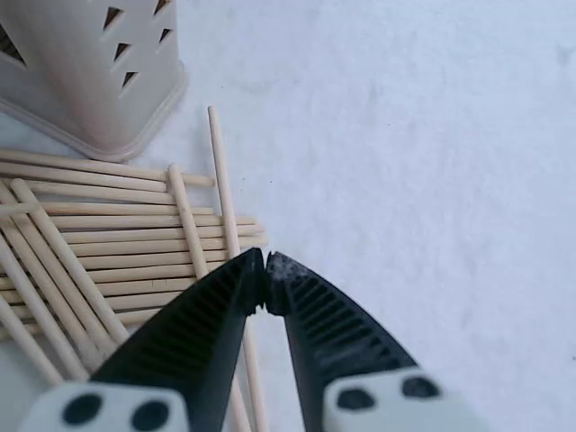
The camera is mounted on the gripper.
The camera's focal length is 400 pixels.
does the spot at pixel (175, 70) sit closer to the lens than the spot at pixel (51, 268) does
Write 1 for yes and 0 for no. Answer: 0
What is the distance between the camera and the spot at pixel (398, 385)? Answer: About 8.0 cm.
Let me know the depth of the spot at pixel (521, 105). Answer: The camera is 28.0 cm from the spot at pixel (521, 105).
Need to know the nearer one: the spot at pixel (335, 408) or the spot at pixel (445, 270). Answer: The spot at pixel (335, 408) sits closer.
